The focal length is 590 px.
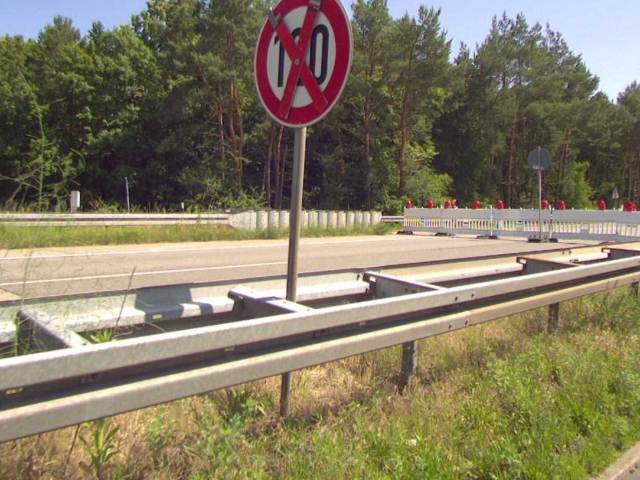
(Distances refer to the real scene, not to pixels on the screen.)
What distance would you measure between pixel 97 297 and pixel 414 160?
40045 millimetres

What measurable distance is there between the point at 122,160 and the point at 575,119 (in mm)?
41085

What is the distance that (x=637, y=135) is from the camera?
237 ft

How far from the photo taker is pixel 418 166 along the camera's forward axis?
4176 cm

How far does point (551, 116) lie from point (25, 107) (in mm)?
44379

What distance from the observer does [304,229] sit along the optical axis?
20.7m

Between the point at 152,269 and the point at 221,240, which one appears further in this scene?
the point at 221,240

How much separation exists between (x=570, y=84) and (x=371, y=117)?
25.5 meters

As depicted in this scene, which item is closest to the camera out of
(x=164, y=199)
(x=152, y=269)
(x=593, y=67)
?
(x=152, y=269)

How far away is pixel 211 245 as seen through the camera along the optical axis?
15186 mm

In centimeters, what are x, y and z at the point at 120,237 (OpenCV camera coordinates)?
(-539, -7, 1533)

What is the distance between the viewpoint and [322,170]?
4500 cm

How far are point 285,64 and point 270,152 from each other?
1402 inches

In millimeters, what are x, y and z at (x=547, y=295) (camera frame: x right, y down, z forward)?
(1879, 438, 5220)

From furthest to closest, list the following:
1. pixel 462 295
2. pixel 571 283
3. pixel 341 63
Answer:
pixel 462 295
pixel 571 283
pixel 341 63

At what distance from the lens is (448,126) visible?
164 ft

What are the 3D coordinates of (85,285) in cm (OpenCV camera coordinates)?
(-308, 58, 742)

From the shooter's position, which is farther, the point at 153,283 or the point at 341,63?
the point at 153,283

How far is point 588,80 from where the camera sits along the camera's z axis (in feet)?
183

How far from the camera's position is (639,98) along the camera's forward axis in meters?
72.3

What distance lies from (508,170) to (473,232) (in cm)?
4288

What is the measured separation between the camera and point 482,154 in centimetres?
4731

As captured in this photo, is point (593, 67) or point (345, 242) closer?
point (345, 242)
